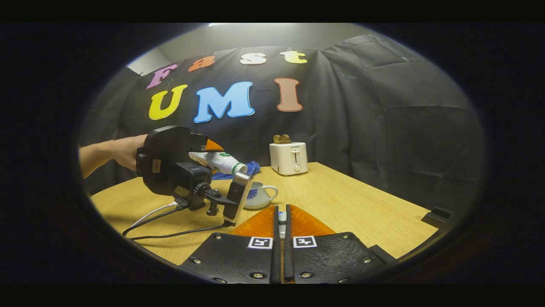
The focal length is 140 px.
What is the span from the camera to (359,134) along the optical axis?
60.3 cm

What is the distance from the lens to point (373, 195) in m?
0.265

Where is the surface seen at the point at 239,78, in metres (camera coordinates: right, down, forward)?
(-0.210, -0.547, 0.682)

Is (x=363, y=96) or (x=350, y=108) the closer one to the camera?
(x=363, y=96)

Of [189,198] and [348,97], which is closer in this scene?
[189,198]

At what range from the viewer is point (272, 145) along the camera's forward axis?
2.134 ft

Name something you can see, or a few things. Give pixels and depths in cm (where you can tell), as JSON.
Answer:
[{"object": "wooden table", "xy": [340, 200], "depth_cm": 28.3}, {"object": "blue cloth", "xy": [251, 168], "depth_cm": 63.0}, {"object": "white toaster", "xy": [288, 157], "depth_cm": 54.5}, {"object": "bottle", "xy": [219, 162]}, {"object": "teapot lid", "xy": [281, 218]}]

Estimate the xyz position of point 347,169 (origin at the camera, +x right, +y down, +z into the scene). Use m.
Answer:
(0.417, 0.075, 0.675)

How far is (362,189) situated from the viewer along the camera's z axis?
1.050 feet

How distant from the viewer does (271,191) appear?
404 millimetres

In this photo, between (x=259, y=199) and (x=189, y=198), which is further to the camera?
(x=259, y=199)

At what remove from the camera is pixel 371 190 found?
296mm

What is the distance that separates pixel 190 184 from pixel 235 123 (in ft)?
2.057

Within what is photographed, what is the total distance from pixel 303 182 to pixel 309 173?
0.394 feet

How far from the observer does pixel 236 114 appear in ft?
2.316

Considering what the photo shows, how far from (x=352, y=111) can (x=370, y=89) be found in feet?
0.625

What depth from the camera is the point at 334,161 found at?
0.736 meters

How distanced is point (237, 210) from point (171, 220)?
0.206 metres
